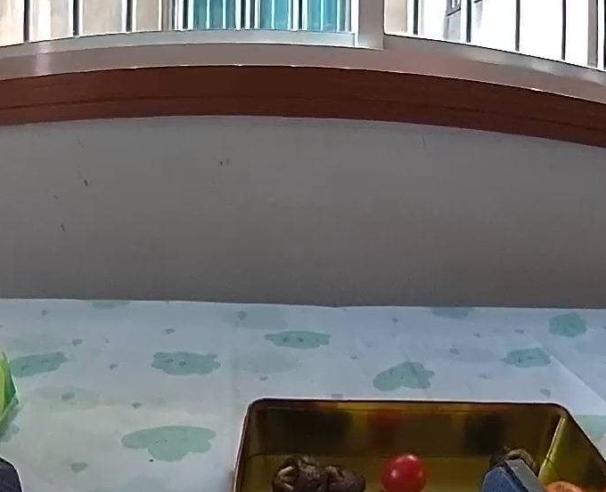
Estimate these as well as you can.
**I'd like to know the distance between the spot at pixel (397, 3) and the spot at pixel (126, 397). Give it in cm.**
77.3 centimeters

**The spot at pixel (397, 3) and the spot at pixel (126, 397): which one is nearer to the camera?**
The spot at pixel (126, 397)

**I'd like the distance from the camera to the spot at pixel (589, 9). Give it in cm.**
89.0 centimeters

